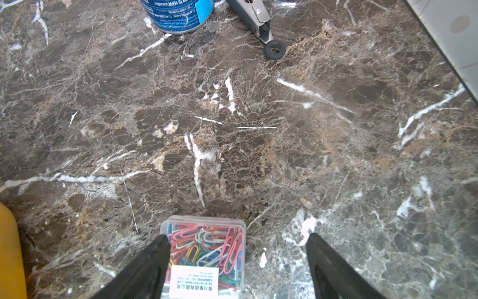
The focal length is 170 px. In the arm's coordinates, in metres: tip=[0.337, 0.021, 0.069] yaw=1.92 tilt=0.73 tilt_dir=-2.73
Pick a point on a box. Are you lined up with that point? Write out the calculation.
Box: pixel (205, 273)
Where the gripper would land if lowered straight down: (241, 231)
Offset right in the picture: about -0.027 m
Offset up in the picture: about -0.027 m
Picture right, in the arm's axes = (cos(yaw), sin(yaw)) = (cos(1.92), sin(1.92)) = (-0.342, 0.940)
Picture up, in the arm's axes = (-sin(yaw), cos(yaw)) = (-0.940, -0.342)
Move = offset right * picture right + offset up * picture up = -0.027 * (-0.342, 0.940) + (-0.027) * (-0.940, -0.342) = (0.035, -0.016) m
Target = tip + move = (0.337, 0.021) + (0.035, -0.016) = (0.372, 0.005) m
Distance to move = sqrt(0.035^2 + (-0.016)^2) = 0.038 m
Lined up (within 0.02 m)? 0.038 >= 0.02, so no
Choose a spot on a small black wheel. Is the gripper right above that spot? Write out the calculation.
Small black wheel: pixel (274, 49)
Where the gripper would land if lowered straight down: (241, 231)
Offset right in the picture: about 0.035 m
Offset up in the picture: about 0.176 m
Picture right, in the arm's axes = (cos(yaw), sin(yaw)) = (cos(1.92), sin(1.92)) = (-0.342, 0.940)
Picture up, in the arm's axes = (-sin(yaw), cos(yaw)) = (-0.940, -0.342)
Move = offset right * picture right + offset up * picture up = 0.035 * (-0.342, 0.940) + 0.176 * (-0.940, -0.342) = (-0.177, -0.027) m
Target = tip + move = (0.337, 0.021) + (-0.177, -0.027) = (0.160, -0.006) m
Distance to move = sqrt((-0.177)^2 + (-0.027)^2) = 0.179 m
Lined up (within 0.02 m)? 0.179 >= 0.02, so no
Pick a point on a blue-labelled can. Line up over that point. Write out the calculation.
Blue-labelled can: pixel (178, 17)
Where the gripper would land if lowered straight down: (241, 231)
Offset right in the picture: about -0.071 m
Offset up in the picture: about 0.200 m
Picture right, in the arm's axes = (cos(yaw), sin(yaw)) = (cos(1.92), sin(1.92)) = (-0.342, 0.940)
Picture up, in the arm's axes = (-sin(yaw), cos(yaw)) = (-0.940, -0.342)
Move = offset right * picture right + offset up * picture up = -0.071 * (-0.342, 0.940) + 0.200 * (-0.940, -0.342) = (-0.164, -0.135) m
Target = tip + move = (0.337, 0.021) + (-0.164, -0.135) = (0.173, -0.114) m
Distance to move = sqrt((-0.164)^2 + (-0.135)^2) = 0.212 m
Lined up before moving (within 0.02 m)? 0.212 >= 0.02, so no
